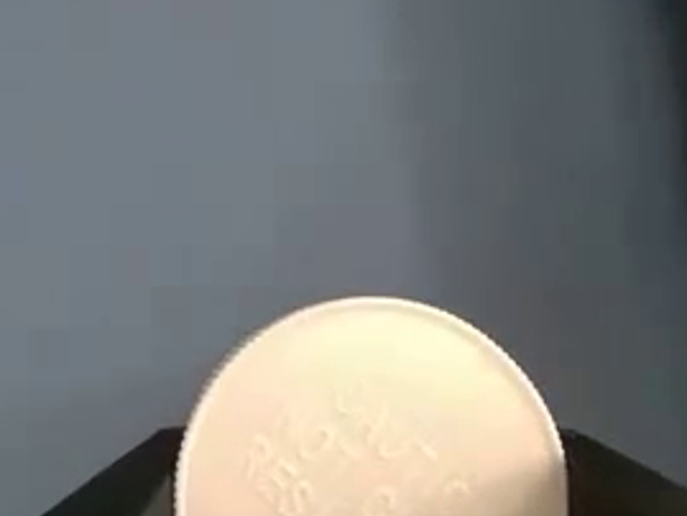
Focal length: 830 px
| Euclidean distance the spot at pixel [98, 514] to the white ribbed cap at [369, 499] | 31 mm |
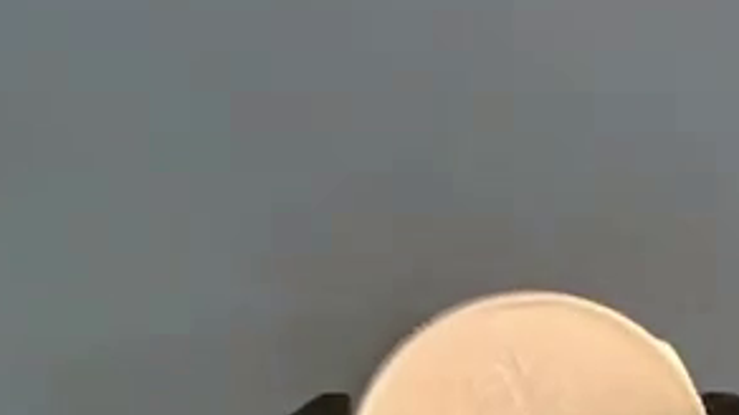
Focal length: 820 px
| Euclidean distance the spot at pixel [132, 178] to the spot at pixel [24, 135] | 22 mm |
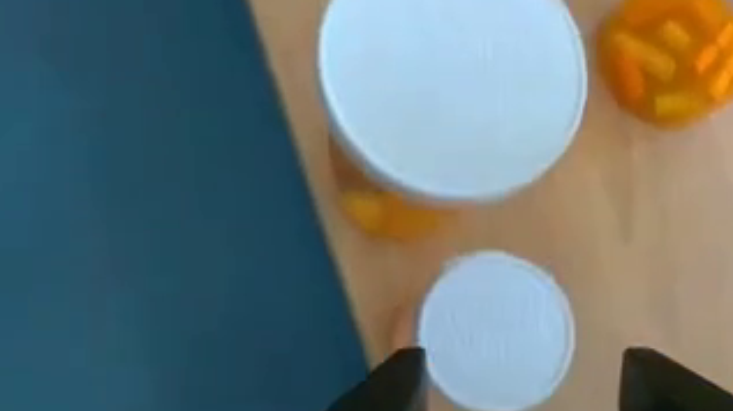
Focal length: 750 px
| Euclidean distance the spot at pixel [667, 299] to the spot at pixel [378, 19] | 113 mm |
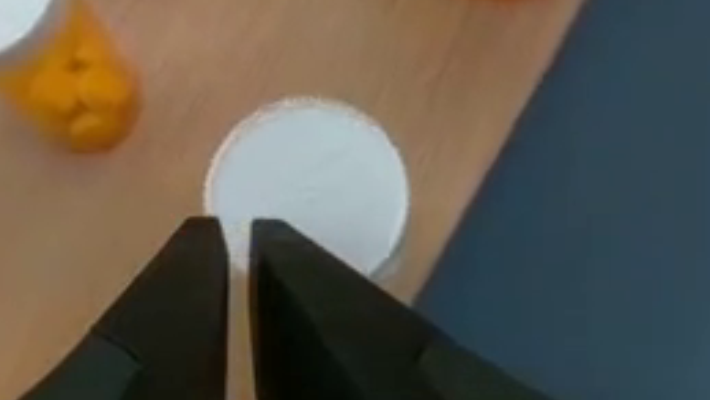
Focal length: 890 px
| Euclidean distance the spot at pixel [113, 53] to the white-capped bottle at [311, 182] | 71 mm |
